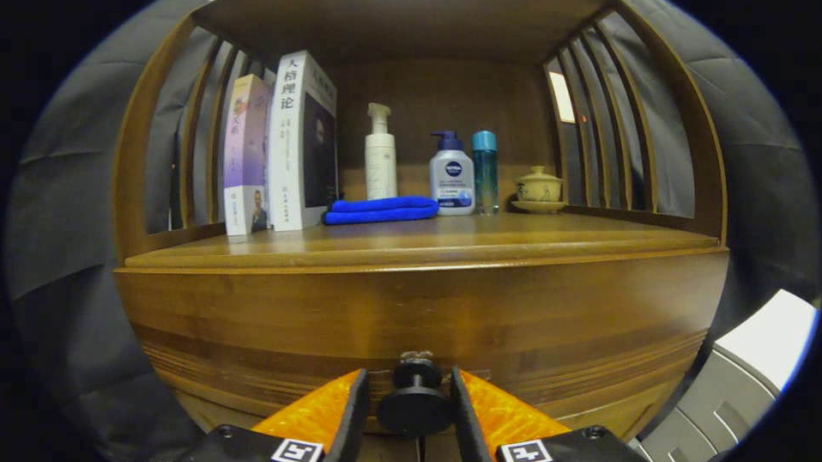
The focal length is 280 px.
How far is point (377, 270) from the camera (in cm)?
14.0
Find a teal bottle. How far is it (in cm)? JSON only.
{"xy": [486, 170], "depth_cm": 36.2}
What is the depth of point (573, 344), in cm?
15.3
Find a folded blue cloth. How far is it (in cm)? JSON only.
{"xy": [381, 209], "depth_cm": 31.2}
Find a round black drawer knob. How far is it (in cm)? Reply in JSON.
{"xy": [415, 407], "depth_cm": 11.7}
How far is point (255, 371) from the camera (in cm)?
15.6
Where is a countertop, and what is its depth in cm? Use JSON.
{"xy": [418, 245], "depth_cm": 15.7}
